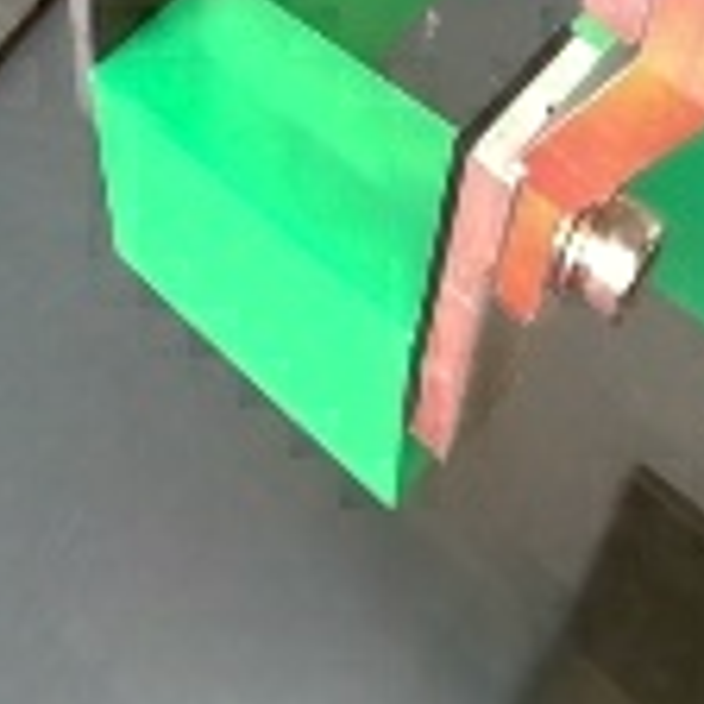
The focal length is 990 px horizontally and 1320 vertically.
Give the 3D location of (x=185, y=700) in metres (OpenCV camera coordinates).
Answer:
(-0.047, 0.075, 0.274)

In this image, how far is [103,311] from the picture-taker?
1.088 feet

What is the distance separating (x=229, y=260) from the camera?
0.157 meters

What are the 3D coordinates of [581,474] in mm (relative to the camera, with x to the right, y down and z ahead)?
(64, 26, 287)

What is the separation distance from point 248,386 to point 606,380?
10.7 centimetres

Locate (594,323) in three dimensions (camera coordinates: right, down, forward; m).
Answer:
(0.071, -0.006, 0.306)

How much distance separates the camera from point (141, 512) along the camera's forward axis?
299 mm

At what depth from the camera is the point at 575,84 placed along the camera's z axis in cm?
11.7

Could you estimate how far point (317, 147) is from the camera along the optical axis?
0.154 m

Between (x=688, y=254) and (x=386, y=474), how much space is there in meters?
0.062

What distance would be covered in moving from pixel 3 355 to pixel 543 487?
18.2cm

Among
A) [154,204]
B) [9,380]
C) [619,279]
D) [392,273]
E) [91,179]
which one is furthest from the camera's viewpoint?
[91,179]

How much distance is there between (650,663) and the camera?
249mm

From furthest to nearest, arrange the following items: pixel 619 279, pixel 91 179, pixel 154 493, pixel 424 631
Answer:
pixel 91 179 > pixel 154 493 > pixel 424 631 > pixel 619 279

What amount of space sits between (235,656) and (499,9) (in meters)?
0.195

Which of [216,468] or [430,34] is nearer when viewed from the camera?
[216,468]

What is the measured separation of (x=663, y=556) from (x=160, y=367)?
0.160 meters

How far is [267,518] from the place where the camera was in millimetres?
293

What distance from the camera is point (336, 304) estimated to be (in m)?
0.145

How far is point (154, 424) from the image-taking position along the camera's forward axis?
311 mm

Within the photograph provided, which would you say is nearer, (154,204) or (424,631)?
(154,204)

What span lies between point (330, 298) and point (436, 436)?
0.022 metres

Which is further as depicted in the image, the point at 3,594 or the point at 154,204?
the point at 3,594
